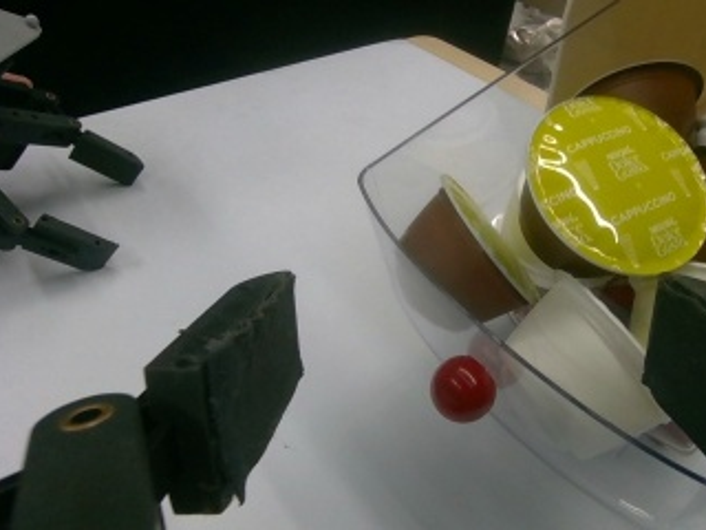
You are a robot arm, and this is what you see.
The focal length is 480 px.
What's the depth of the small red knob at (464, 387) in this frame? 11.6 cm
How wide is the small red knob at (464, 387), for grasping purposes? 1.6 cm
